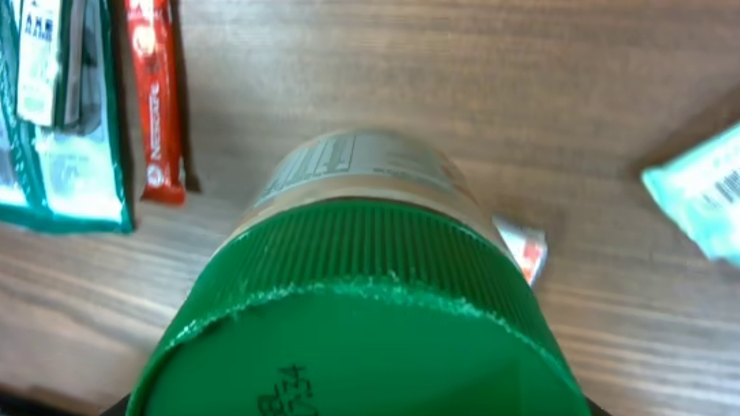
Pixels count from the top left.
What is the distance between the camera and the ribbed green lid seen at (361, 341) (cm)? 5.4 cm
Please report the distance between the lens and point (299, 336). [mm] 54 mm
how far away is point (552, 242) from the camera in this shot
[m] 0.245 m
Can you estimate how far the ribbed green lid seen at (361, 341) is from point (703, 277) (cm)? 24.8 cm
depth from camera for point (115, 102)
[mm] 286 mm
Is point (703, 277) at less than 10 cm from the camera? no
